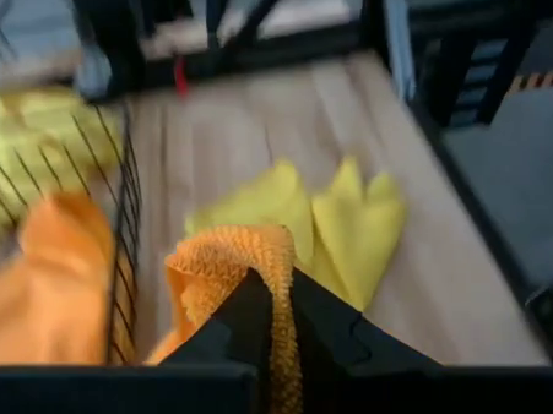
- Say whether the spot at (83,358) is located less than 100 mm from the camera that shot this. Yes or no?
- no
- What's the camera depth reading for the spot at (239,104) in mm?
- 543 mm, roughly.
- How far is it from the spot at (303,241) over to the spot at (307,286) in mm?
- Looks like 281 mm.
- Can you tell if the spot at (303,241) is more than 200 mm away from the camera? Yes or no?
- yes
- Estimate depth: the spot at (384,283). (Unit: mm)
- Approximately 373 mm.
